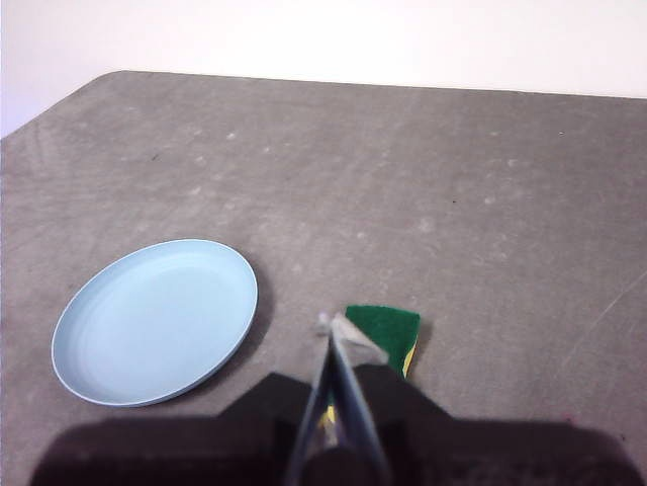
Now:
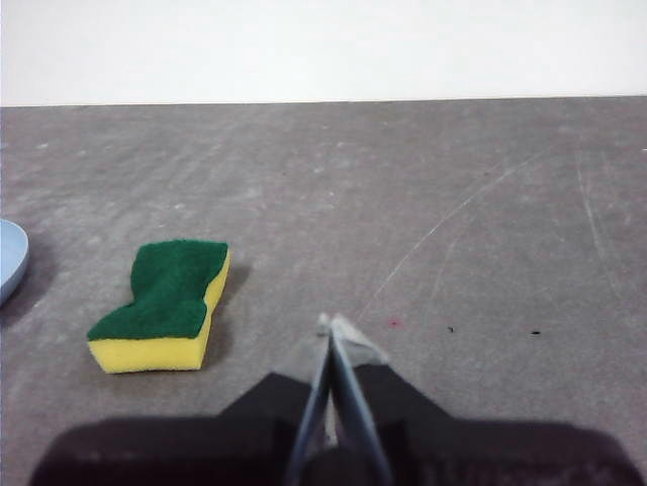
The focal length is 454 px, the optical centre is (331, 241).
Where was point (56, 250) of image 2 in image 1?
[268, 275]
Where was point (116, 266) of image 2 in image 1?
[320, 303]
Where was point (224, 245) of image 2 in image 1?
[416, 315]
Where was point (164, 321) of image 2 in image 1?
hidden
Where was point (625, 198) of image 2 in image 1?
out of view
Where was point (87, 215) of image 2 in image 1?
[285, 235]
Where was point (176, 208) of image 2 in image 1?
[359, 237]
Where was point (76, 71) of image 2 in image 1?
[249, 46]
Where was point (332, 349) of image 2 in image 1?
on the gripper
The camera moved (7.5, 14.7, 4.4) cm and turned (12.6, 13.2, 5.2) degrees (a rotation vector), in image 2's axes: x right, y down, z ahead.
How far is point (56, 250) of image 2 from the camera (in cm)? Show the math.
In image 1: (268, 275)
Lens distortion: small
Without the rotation = (268, 275) rotated by (-12.6, -13.2, -5.2) degrees = (159, 396)
Parallax in y = 396 − 250 = 146 px
Pixels from centre = 396 − 241 = 155 px
Depth = (focal length × move down − pixels from centre × move ahead) / parallax = (454 × 14.7 − 155 × 4.4) / 146 = (6673.8 − 682) / 146 = 5991.8 / 146 = 41.0 cm
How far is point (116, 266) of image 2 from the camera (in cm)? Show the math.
In image 1: (320, 303)
Lens distortion: small
Without the rotation = (320, 303) rotated by (-12.6, -13.2, -5.2) degrees = (220, 420)
Parallax in y = 420 − 266 = 154 px
Pixels from centre = 420 − 241 = 179 px
Depth = (focal length × move down − pixels from centre × move ahead) / parallax = (454 × 14.7 − 179 × 4.4) / 154 = (6673.8 − 787.6) / 154 = 5886.2 / 154 = 38.2 cm
